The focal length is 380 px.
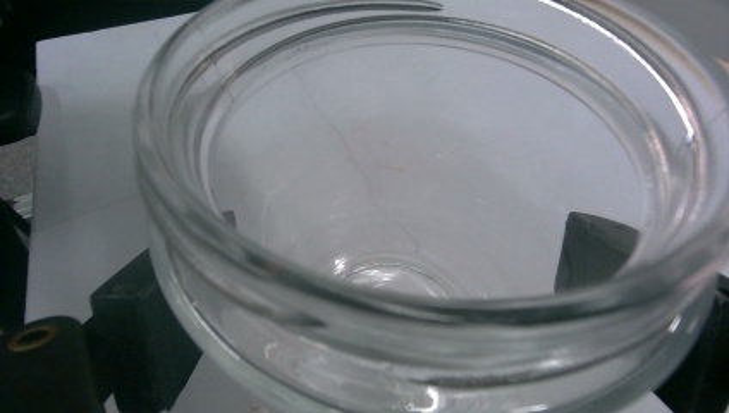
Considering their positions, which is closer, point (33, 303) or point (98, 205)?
point (33, 303)

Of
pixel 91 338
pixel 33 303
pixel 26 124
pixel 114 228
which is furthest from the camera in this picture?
pixel 26 124

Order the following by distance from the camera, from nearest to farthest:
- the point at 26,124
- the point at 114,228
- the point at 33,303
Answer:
the point at 33,303
the point at 114,228
the point at 26,124

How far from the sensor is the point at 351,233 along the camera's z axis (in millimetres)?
198

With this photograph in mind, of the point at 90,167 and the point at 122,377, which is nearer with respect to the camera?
the point at 122,377

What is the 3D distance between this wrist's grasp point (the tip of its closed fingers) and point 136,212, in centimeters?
19.6

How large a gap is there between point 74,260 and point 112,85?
0.179 meters

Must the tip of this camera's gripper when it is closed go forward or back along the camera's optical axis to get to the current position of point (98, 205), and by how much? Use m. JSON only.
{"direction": "forward", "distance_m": 0.126}

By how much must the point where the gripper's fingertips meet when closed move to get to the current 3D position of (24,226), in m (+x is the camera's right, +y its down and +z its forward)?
(-0.217, 0.006, 0.116)

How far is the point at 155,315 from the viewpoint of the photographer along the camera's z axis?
64 millimetres

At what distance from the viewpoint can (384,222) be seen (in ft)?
0.659

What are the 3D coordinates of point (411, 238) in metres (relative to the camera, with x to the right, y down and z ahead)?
(0.026, 0.017, 0.201)

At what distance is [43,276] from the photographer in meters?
0.207

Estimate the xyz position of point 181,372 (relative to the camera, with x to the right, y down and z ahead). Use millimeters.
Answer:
(-34, 31, 70)

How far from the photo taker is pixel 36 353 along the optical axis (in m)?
0.053

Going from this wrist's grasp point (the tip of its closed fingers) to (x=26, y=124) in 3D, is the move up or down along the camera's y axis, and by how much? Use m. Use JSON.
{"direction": "up", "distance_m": 0.066}

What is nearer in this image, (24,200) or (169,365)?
(169,365)

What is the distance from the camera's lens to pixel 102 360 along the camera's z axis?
0.061 m

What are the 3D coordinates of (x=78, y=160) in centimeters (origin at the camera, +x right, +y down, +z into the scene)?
(-20.2, -3.2, 26.3)

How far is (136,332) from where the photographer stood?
0.061m

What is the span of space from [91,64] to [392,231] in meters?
0.328

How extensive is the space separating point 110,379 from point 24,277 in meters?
0.206

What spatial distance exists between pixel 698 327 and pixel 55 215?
304 mm

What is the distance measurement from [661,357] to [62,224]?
289mm

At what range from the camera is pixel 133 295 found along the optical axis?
6.0 centimetres

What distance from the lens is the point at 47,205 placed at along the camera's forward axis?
23.8 cm
